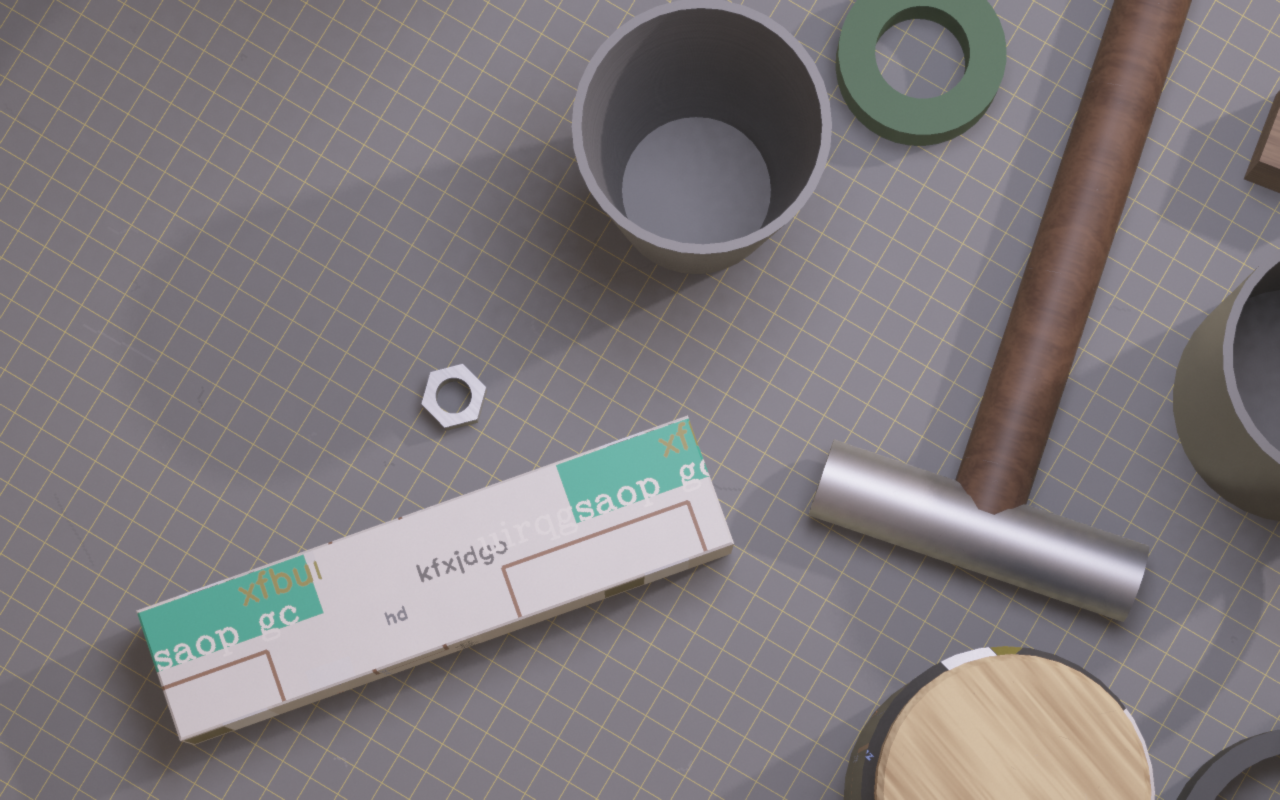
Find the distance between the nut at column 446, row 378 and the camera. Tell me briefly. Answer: Close to 119.3 centimeters.
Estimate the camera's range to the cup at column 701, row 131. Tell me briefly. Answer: Close to 121.1 centimeters.
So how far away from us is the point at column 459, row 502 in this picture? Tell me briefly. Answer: 116.0 centimeters.
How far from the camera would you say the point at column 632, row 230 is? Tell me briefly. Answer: Estimated at 109.9 centimeters.
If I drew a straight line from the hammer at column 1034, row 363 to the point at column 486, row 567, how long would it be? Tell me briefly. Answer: About 19.3 centimeters, straight-line.
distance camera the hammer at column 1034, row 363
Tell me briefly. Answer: About 117.9 centimeters from the camera.
